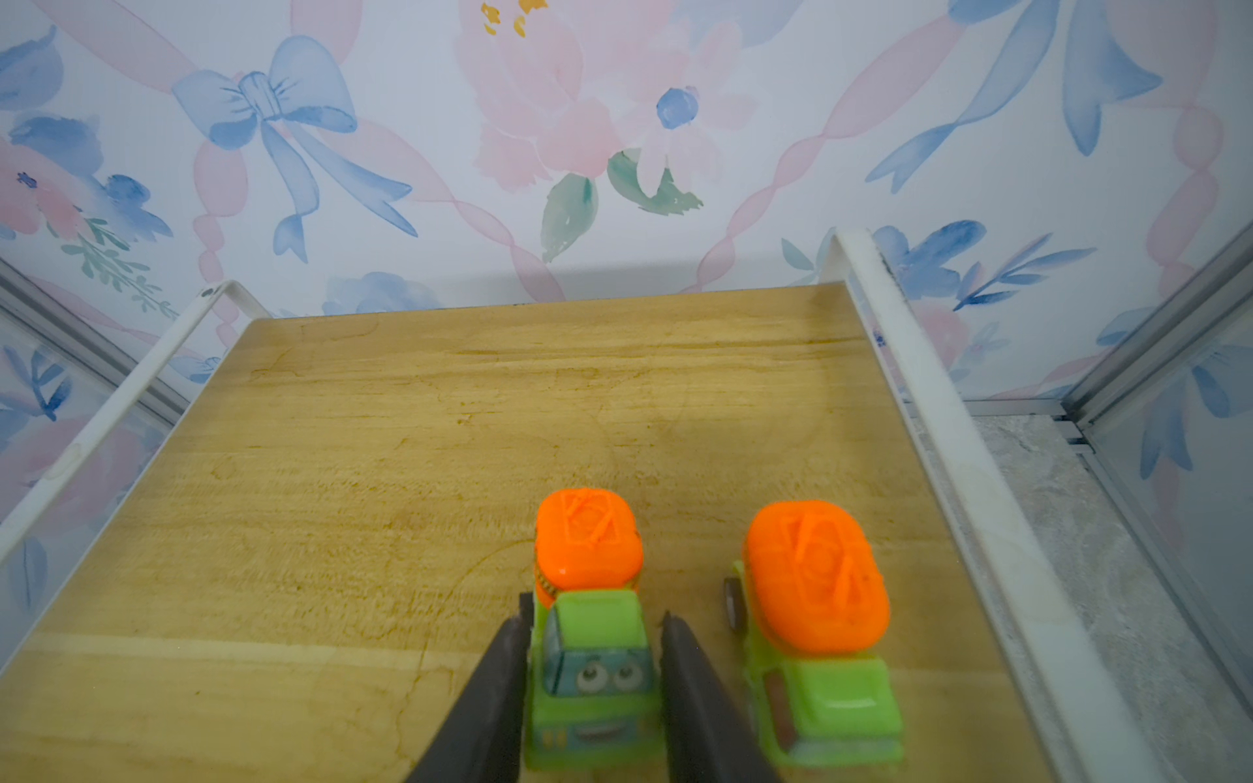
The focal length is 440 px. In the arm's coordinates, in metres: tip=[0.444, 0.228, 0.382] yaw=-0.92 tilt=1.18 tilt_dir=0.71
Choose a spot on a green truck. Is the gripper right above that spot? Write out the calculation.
Green truck: pixel (590, 650)
Where the gripper would land: (587, 641)
Offset right in the image ≈ 0.003 m
Offset up in the image ≈ -0.005 m
Image right, in the arm's axes = (cos(yaw), sin(yaw)) = (cos(-0.92), sin(-0.92)) = (0.606, -0.796)
Image up, in the arm's axes = (-sin(yaw), cos(yaw)) = (0.796, 0.606)
Move = offset right × image right + offset up × image up = 0.003 × (0.606, -0.796) + (-0.005) × (0.796, 0.606) = (-0.002, -0.005) m
New position = tip + move = (0.444, 0.228) + (-0.002, -0.005) = (0.442, 0.223) m
Length of the move = √((-0.002)² + (-0.005)²) = 0.005 m
Lined up (within 0.02 m)? 0.005 < 0.02, so yes
